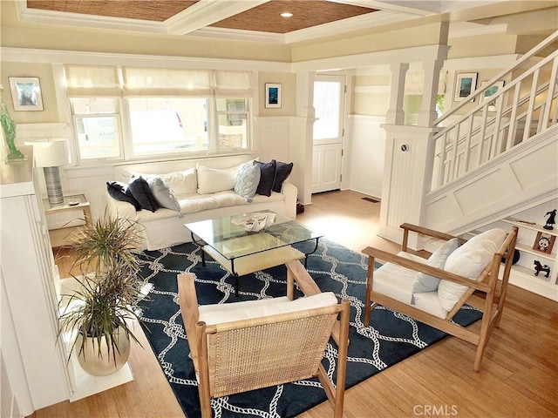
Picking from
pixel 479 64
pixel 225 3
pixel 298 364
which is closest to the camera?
pixel 298 364

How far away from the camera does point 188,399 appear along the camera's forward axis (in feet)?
7.32

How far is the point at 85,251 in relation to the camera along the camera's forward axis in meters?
2.50

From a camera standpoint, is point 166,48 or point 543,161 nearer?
point 543,161

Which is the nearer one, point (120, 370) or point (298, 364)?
point (298, 364)

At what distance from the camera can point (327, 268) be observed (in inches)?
153

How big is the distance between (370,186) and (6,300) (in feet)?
18.6

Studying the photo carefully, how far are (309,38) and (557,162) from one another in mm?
2914

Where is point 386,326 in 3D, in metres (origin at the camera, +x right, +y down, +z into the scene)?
(0.81, 0.89, 2.94)

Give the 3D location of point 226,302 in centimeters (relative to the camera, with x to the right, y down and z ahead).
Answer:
(-44, 78, 324)

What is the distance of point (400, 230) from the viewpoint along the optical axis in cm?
456

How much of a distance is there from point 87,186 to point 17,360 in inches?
116

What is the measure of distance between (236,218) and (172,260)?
0.80 meters

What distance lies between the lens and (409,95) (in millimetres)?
5715

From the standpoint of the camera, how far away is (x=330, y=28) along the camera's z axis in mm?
4152

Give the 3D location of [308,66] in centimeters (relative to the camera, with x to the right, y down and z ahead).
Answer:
(41, -200, 546)

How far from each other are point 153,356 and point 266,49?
437 cm

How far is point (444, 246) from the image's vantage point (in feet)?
8.95

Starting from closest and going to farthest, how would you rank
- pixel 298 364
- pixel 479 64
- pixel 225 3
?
pixel 298 364, pixel 225 3, pixel 479 64

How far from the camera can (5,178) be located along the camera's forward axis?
1889 millimetres

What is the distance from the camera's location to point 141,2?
126 inches

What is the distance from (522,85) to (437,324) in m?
3.46

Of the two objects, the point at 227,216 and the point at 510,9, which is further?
the point at 227,216
